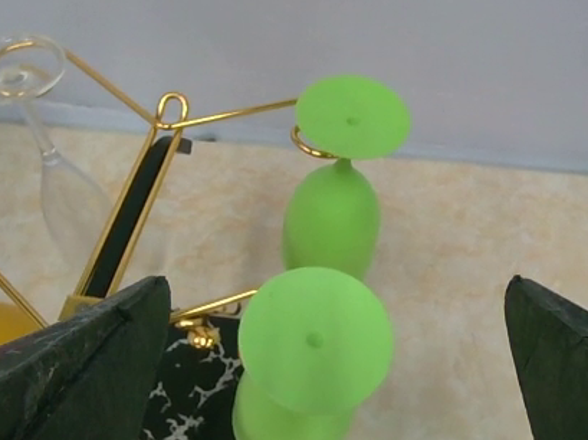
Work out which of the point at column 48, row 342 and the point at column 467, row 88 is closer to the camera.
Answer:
the point at column 48, row 342
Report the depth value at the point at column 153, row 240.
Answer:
~641 mm
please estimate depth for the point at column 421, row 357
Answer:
~561 mm
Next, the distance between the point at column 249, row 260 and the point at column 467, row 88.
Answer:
~320 mm
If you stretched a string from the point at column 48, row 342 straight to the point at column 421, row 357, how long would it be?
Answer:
~504 mm
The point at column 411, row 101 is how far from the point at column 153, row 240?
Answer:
~341 mm
